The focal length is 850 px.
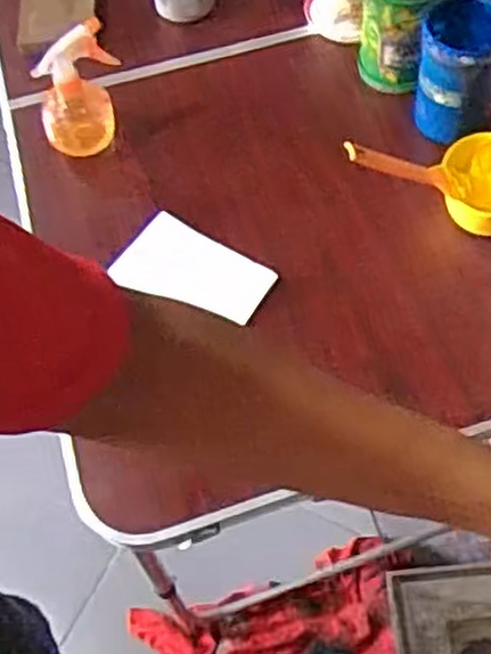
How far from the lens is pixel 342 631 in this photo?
1.362 m

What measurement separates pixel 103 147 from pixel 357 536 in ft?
2.489

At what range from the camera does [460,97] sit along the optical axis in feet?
3.049

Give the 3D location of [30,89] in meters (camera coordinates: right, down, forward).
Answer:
(-0.273, -0.302, 1.056)

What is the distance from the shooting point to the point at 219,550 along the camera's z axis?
55.69 inches

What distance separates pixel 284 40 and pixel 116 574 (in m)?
0.897

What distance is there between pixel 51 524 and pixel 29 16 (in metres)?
0.824

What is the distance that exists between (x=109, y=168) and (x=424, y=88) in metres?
0.397

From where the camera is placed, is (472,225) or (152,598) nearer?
(472,225)

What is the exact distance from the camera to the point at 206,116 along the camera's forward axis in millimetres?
1016

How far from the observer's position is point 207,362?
43.2 centimetres

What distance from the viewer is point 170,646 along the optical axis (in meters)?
1.376

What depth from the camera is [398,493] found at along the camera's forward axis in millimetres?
463

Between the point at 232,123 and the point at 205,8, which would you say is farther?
the point at 205,8

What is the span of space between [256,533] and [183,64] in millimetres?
758

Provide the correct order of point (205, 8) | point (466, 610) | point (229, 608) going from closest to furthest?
point (466, 610) → point (205, 8) → point (229, 608)

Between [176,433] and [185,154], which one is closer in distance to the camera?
[176,433]

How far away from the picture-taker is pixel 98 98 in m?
0.996

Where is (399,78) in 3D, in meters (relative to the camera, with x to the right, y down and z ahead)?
(0.193, -0.312, 1.029)

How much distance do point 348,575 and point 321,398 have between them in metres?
1.016

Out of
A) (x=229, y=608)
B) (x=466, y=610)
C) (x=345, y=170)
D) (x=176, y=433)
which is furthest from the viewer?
(x=229, y=608)

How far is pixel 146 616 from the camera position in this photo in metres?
1.404

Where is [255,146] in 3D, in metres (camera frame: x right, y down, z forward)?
(0.012, -0.221, 1.014)
